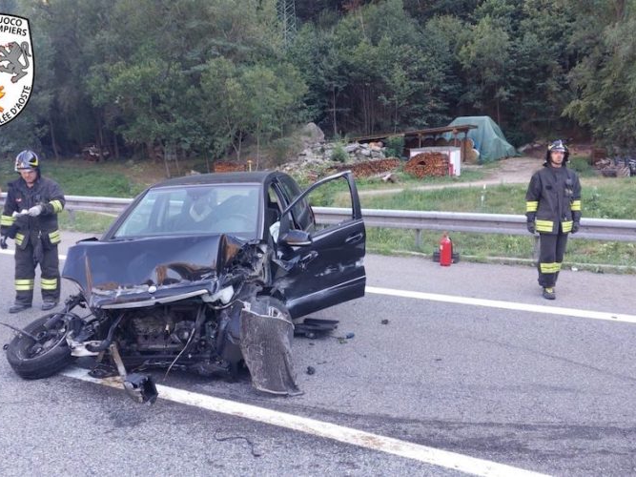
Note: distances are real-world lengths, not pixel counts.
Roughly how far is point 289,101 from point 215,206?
1002 inches

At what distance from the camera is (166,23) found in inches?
1203

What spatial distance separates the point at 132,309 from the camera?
4335 millimetres

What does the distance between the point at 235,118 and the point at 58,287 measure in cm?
2312

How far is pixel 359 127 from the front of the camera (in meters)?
41.8

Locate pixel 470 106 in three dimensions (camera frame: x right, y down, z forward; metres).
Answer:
(10.46, -9.05, 42.60)

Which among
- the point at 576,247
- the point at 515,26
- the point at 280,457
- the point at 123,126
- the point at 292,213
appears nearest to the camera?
the point at 280,457

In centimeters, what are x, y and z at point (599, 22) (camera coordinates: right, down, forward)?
(1365, -1048, 3013)

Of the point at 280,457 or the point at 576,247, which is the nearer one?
the point at 280,457

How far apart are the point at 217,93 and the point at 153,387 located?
26.1 m

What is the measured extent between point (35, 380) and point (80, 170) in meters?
35.1

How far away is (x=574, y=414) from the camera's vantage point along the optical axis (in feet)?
13.3

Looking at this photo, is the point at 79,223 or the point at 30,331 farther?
the point at 79,223

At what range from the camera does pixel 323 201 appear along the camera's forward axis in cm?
1565

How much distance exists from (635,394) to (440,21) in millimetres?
42785

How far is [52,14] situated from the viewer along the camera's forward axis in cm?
3580

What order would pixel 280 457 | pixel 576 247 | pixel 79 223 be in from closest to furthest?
pixel 280 457
pixel 576 247
pixel 79 223

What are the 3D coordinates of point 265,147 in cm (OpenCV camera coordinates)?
(-266, -461, 3153)

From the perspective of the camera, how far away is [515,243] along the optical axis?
10.4m

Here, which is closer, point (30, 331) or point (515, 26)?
point (30, 331)

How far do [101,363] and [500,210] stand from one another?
524 inches

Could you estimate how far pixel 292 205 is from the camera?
5259mm

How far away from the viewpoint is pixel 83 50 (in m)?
34.9
